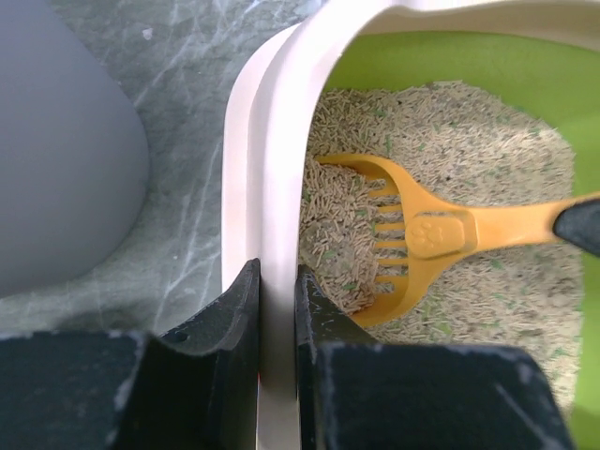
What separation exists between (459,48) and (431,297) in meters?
0.18

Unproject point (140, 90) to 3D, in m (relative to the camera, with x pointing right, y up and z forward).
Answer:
(-0.132, 0.114, 0.303)

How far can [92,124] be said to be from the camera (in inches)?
8.36

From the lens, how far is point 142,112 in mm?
302

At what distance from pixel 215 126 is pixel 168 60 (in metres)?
0.07

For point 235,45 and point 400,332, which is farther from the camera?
point 235,45

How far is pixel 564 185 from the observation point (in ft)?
0.93

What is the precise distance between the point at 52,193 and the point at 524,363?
8.28 inches

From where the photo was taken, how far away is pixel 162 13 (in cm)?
30.7

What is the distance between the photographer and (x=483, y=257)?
0.940 ft

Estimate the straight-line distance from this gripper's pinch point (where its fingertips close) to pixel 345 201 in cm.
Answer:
13.4

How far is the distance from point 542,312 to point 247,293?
28.0 centimetres

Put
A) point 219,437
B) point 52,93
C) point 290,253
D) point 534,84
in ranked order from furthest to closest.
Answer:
point 534,84
point 52,93
point 290,253
point 219,437

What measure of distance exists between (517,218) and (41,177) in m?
0.22

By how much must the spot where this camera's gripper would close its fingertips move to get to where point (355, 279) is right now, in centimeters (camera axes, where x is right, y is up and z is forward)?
(4.8, -2.1, 12.4)

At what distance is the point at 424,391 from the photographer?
1.24 inches

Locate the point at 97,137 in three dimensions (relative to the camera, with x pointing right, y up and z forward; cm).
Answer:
(-12.2, 5.4, 22.0)

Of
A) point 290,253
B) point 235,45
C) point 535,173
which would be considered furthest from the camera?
point 235,45

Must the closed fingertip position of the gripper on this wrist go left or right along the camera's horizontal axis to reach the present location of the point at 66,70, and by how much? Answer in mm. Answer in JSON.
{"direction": "left", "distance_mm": 112}

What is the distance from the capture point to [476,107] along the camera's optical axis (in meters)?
0.28

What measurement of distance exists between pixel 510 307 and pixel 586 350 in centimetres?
6.3

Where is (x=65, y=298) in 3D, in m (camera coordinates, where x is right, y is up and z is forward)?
(-0.188, -0.057, 0.293)

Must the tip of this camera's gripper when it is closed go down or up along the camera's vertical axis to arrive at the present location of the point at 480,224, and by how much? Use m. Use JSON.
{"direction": "up", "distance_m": 0.019}

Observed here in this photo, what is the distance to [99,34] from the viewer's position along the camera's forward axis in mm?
305

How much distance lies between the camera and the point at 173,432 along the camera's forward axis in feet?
0.11

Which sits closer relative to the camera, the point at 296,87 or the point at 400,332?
the point at 296,87

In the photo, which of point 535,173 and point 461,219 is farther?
point 535,173
